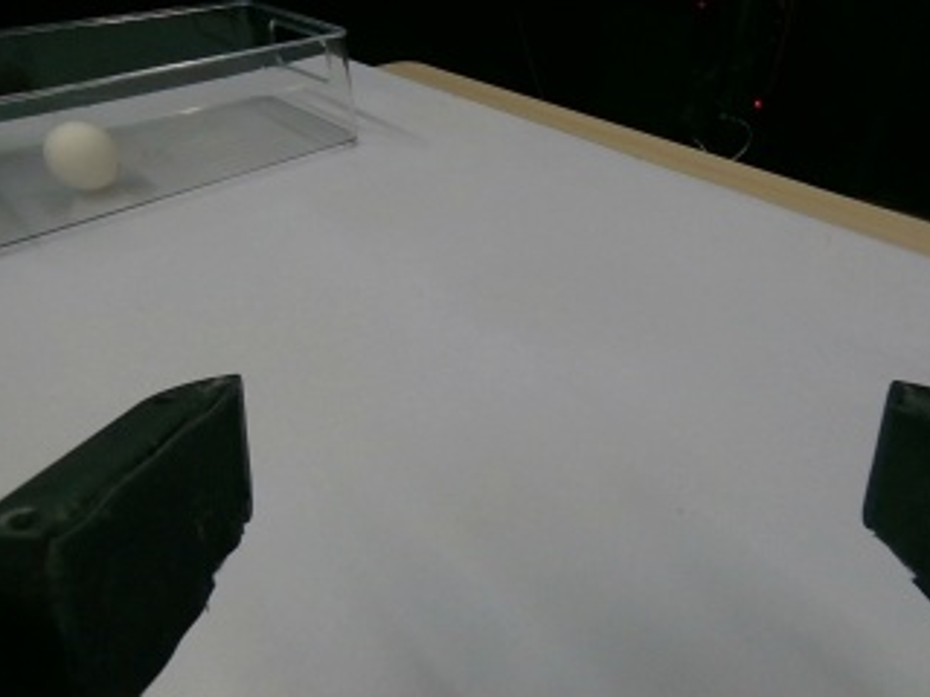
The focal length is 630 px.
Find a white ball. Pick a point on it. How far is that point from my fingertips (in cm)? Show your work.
Where the fingertips would meet: at (542, 396), depth ≈ 11.2 cm
White ball: at (79, 149), depth ≈ 37.4 cm
Ahead = object depth − fingertip depth = 37.4 − 11.2 = 26.2 cm
Right of the fingertips ≈ -25.5 cm
Down from the fingertips ≈ -12.8 cm
Total distance = √(ahead² + right² + down²) = √(26.2² + (-25.5)² + (-12.8)²) = 38.7 cm
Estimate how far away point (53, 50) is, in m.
0.437
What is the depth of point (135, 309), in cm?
30.4
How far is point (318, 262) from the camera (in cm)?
33.4
